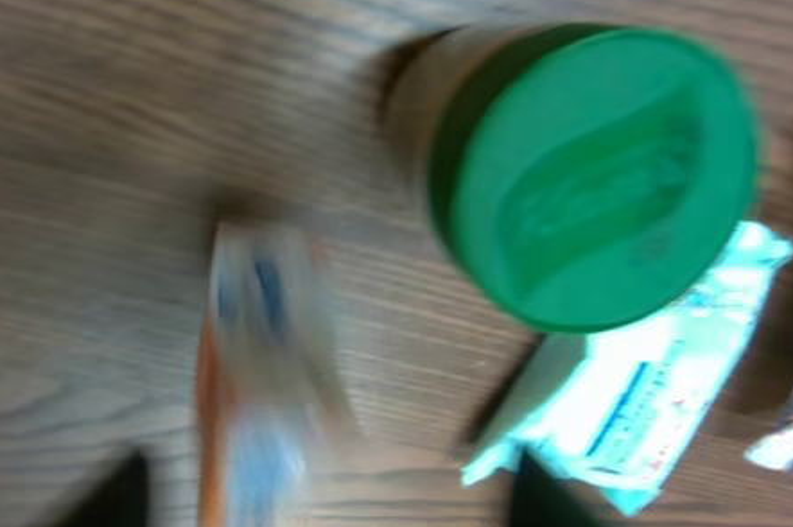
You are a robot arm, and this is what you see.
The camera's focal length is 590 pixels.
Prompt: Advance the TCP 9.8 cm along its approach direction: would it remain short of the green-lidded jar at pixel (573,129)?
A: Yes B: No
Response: B

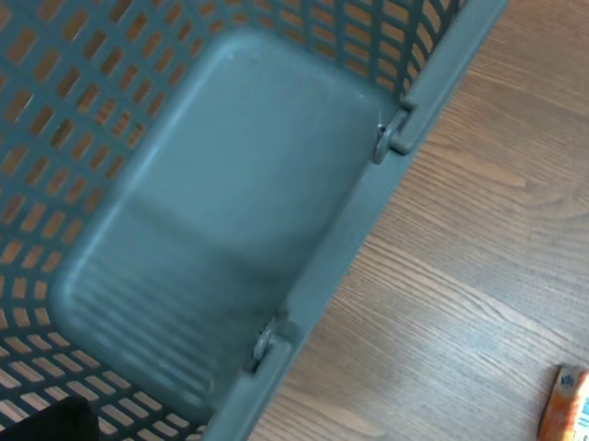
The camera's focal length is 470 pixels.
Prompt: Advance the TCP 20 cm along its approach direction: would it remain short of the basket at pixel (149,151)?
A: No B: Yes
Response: B

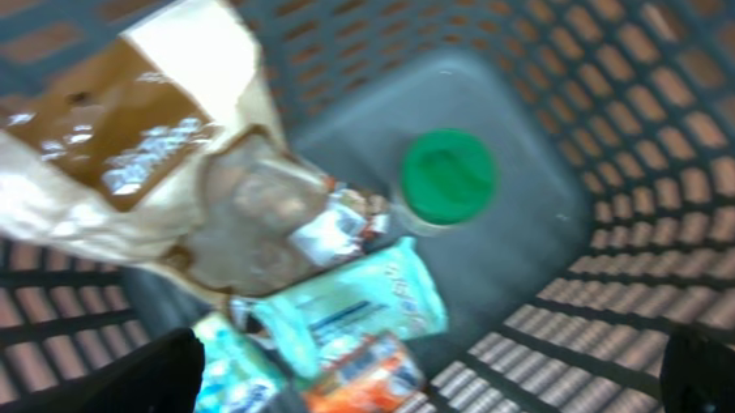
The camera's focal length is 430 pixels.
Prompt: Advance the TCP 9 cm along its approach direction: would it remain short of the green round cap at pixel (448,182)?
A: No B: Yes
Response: B

